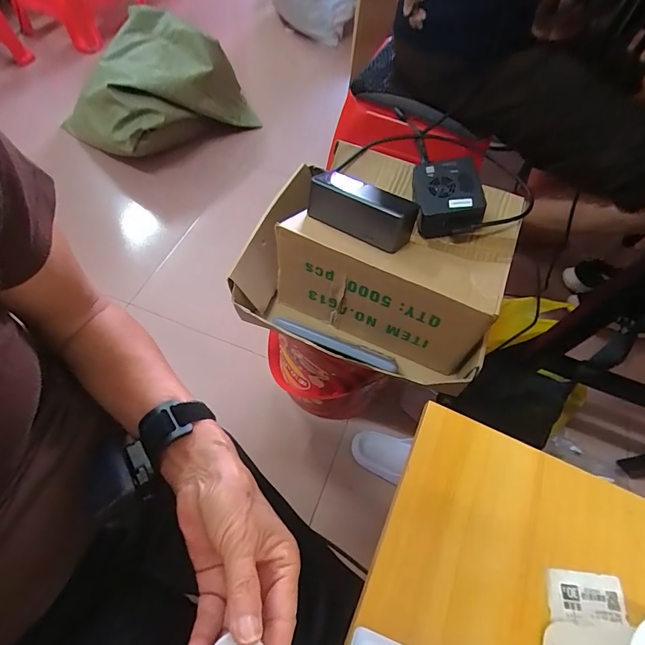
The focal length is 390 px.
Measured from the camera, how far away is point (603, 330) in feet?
1.640

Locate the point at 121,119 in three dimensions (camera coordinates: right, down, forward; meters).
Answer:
(-0.504, -0.507, 0.981)

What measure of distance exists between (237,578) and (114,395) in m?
0.175

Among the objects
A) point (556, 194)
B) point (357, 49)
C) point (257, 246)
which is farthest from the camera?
point (357, 49)

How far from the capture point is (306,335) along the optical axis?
47.6 cm

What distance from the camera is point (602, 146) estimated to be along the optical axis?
547 millimetres

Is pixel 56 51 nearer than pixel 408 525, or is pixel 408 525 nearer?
pixel 408 525

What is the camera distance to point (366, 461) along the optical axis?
0.802 meters

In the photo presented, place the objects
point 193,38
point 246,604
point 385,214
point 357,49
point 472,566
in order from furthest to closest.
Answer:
point 193,38 → point 357,49 → point 385,214 → point 472,566 → point 246,604

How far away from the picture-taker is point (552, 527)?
1.008 feet

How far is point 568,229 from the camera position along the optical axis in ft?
2.180

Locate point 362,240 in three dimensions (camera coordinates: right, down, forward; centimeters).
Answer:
(4.7, -9.7, 46.4)

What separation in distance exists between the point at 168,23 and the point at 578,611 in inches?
55.05

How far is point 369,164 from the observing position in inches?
20.66

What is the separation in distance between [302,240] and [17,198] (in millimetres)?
267

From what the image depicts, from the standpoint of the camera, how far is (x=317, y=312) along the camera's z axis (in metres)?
0.546

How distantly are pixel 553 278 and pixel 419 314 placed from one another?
773 millimetres

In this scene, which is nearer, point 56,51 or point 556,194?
point 556,194

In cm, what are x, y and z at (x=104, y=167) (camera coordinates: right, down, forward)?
(-65.9, -46.8, 118.5)

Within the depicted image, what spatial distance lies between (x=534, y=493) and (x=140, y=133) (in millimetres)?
1125

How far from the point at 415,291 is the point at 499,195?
204 millimetres

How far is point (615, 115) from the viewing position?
0.486 metres

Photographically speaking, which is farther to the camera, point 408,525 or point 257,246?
point 257,246
